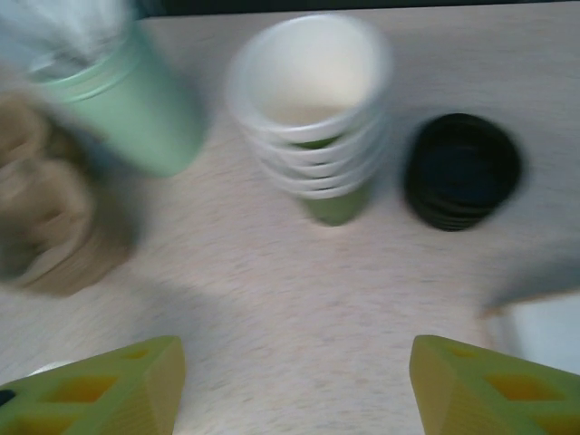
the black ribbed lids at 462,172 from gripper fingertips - 262 mm
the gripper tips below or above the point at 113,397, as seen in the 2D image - above
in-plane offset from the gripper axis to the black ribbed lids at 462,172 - right: 143 mm and down: 23 mm
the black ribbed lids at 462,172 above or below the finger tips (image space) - above
